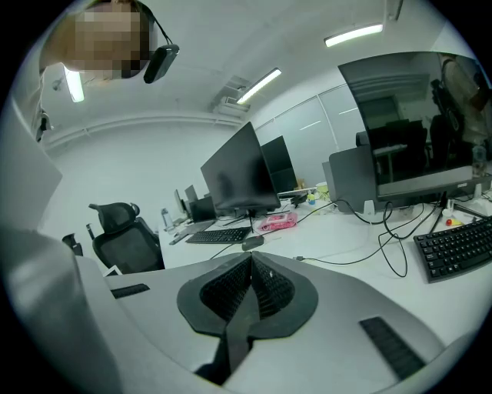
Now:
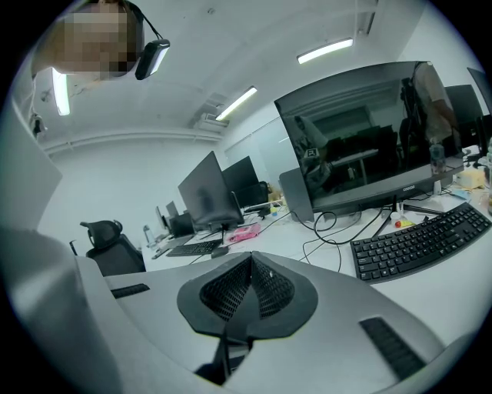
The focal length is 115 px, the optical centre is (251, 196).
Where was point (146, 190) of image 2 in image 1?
[165, 174]
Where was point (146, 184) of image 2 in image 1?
[165, 168]
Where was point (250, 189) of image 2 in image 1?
[278, 175]
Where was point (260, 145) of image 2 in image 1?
[283, 130]
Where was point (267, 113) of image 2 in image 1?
[290, 97]
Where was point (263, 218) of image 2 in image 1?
[296, 207]
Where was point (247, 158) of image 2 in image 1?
[280, 138]
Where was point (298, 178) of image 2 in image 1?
[352, 160]
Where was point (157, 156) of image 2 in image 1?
[176, 140]
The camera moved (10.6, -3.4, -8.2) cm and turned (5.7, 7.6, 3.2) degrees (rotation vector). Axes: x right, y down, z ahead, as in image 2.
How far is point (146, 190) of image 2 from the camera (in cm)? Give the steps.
Same point in image 1: (165, 174)
Lens distortion: too large to triangulate
Depth by eye ≈ 189.1 cm
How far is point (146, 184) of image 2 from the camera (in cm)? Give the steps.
Same point in image 1: (165, 168)
Lens distortion: too large to triangulate
Depth by eye ≈ 190.9 cm
